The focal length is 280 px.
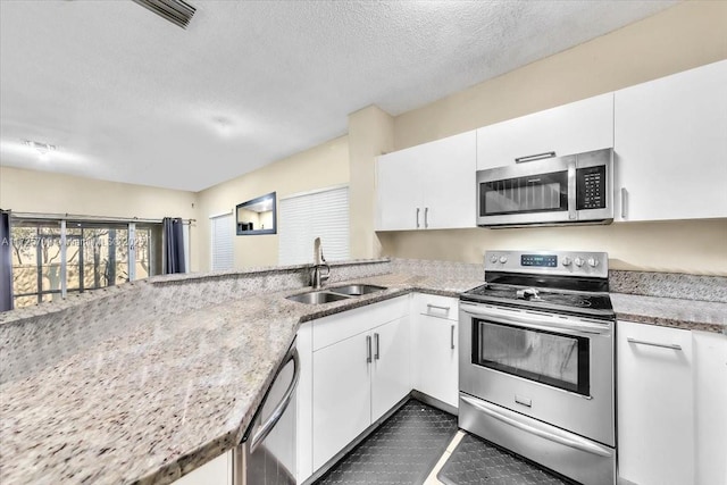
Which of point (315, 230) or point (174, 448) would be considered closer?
point (174, 448)

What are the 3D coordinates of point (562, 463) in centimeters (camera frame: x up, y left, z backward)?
(-112, -100, -141)

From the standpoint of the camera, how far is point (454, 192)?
2.17 metres

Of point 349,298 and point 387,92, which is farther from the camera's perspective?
point 387,92

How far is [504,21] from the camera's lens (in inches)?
67.1

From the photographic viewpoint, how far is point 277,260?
13.8 ft

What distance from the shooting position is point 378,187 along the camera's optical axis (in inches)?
105

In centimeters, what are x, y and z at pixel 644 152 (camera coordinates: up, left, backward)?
(47, -148, -147)

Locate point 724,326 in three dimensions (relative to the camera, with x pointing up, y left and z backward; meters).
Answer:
(-0.33, -1.40, -1.09)

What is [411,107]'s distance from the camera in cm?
276

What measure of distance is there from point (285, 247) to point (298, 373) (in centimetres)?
316

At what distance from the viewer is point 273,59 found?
2.00m

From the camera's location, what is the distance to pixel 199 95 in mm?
2434

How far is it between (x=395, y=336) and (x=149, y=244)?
5790 millimetres

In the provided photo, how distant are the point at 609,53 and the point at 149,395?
2851 mm

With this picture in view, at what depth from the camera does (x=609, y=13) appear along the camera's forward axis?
5.45ft

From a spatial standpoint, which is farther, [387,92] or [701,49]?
[387,92]

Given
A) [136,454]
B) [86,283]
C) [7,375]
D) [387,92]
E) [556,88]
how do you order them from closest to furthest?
[136,454]
[7,375]
[556,88]
[387,92]
[86,283]

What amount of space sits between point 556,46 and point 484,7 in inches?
28.3

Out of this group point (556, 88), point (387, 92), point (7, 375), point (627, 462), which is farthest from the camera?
point (387, 92)

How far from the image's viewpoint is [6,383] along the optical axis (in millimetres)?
695

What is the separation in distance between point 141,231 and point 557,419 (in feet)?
22.0

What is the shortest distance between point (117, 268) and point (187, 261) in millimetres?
1196
